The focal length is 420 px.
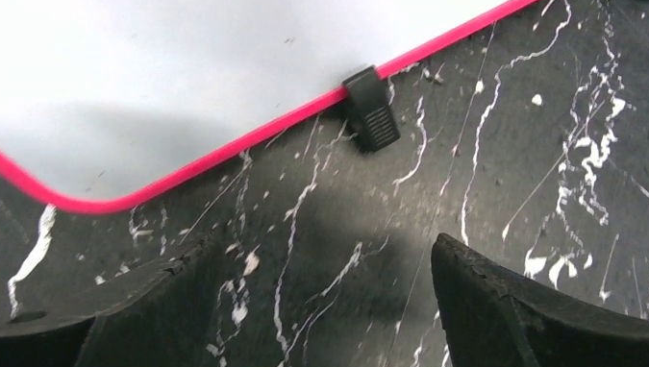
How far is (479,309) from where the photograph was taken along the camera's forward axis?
97 millimetres

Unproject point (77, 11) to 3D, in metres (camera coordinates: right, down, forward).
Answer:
(-0.065, -0.045, 0.110)

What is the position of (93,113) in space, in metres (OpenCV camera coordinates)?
(-0.071, -0.021, 0.129)

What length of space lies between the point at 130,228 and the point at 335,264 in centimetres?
9.1

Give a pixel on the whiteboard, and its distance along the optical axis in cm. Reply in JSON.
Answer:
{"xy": [172, 45], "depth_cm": 12.5}

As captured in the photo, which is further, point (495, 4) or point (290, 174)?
point (290, 174)

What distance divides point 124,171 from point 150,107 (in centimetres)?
2.7

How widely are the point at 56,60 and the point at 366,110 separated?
0.096 metres

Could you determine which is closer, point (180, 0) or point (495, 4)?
point (180, 0)

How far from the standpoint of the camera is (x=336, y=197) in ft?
0.597

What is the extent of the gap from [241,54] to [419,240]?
106 millimetres

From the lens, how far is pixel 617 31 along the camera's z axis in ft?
0.611

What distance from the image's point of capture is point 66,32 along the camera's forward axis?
0.370 feet

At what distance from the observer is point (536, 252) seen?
0.180m

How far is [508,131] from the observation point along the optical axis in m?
0.183

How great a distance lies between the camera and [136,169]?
147 millimetres

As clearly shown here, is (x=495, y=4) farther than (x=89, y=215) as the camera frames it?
No

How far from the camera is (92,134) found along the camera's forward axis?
13.3cm
